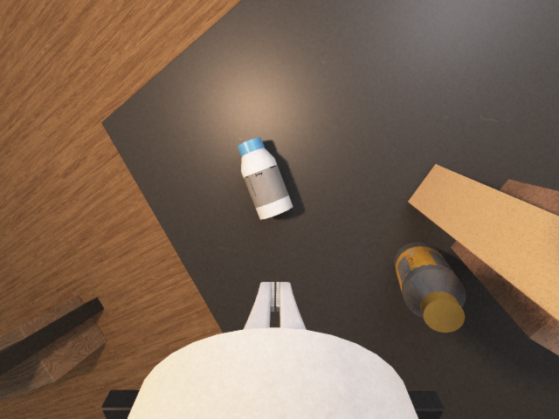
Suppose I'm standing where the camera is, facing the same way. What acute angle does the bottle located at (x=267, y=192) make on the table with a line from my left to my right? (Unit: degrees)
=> Approx. 68°
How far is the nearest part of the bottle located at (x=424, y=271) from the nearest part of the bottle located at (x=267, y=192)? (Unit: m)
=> Approx. 0.13 m
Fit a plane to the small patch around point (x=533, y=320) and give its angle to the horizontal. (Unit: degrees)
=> Approx. 90°
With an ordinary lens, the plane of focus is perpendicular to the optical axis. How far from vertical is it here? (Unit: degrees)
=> Approx. 69°
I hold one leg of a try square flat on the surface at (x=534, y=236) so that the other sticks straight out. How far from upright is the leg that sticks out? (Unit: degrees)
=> Approx. 71°
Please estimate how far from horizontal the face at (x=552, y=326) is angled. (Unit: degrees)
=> Approx. 0°
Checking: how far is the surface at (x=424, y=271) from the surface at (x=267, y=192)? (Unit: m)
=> Approx. 0.18 m
